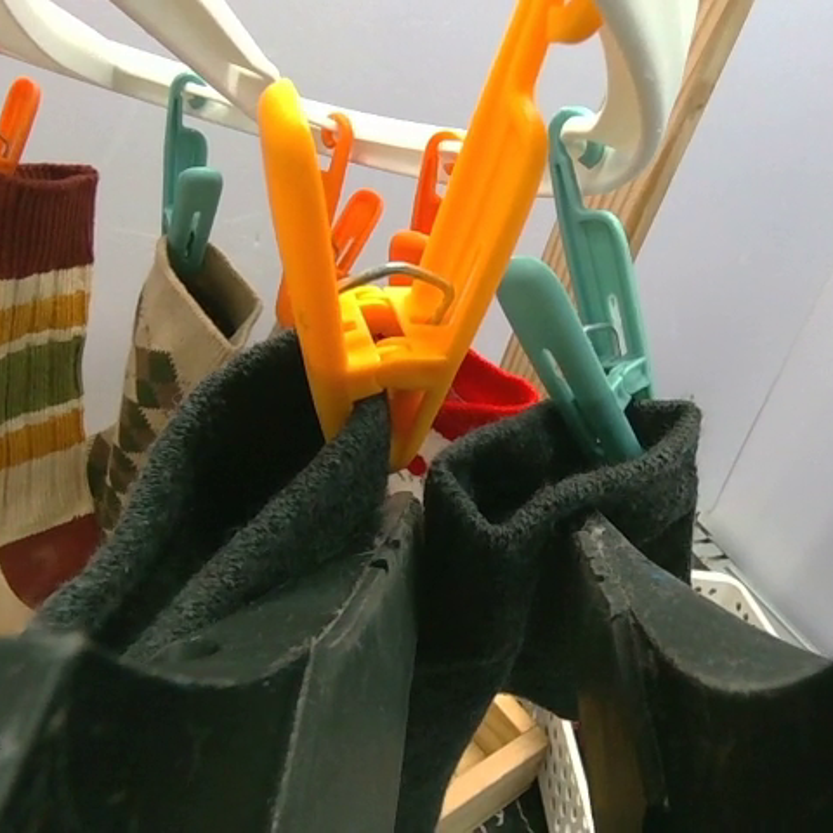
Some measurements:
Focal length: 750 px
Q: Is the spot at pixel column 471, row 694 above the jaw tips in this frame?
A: No.
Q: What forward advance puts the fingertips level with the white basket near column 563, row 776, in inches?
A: Something like 1.9 in.
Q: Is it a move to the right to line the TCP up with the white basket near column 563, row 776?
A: Yes
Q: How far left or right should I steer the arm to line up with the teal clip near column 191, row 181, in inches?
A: 4.5 in left or so.
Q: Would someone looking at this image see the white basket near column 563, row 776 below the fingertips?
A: Yes.
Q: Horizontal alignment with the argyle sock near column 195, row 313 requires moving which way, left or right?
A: Going by the photo, left.
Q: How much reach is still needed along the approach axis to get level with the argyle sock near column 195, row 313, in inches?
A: Around 5.1 in to go.
